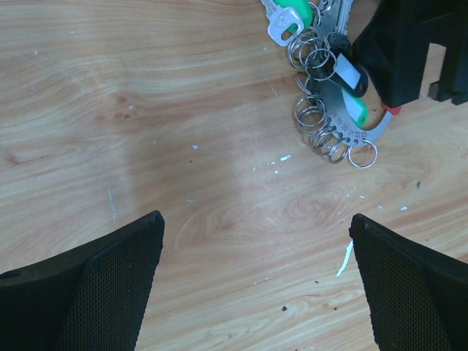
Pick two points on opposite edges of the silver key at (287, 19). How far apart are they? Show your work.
True span: about 2.3 cm
Endpoints: (269, 24), (299, 17)
Span in pixels = sqrt((299 - 269)^2 + (24 - 17)^2) = 31 px
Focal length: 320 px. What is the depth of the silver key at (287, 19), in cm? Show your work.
Depth = focal length * true span / span in pixels = 320 * 2.3 / 31 = 23.7 cm
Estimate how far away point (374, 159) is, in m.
0.270
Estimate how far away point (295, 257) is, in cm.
26.4
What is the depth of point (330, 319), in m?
0.281
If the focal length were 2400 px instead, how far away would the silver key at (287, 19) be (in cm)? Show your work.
Depth = focal length * true span / span in pixels = 2400 * 2.3 / 31 = 178.1 cm
